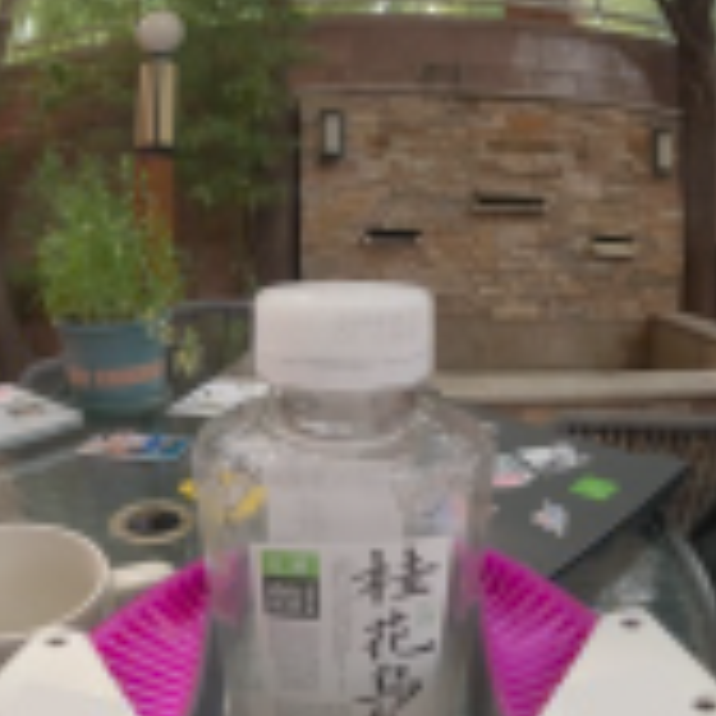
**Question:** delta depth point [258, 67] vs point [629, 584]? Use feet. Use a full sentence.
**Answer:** The offset in depth of point [258, 67] relative to point [629, 584] is 8.2 feet.

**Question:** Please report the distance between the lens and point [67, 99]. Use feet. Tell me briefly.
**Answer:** Point [67, 99] appears at a camera distance of 8.9 feet.

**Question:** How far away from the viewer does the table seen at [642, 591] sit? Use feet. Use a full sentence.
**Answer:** From where the picture was taken, the table seen at [642, 591] is about 0.9 feet away.

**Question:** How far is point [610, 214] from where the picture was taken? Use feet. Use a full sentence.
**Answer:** The estimated depth of point [610, 214] from the camera is 11.0 feet.

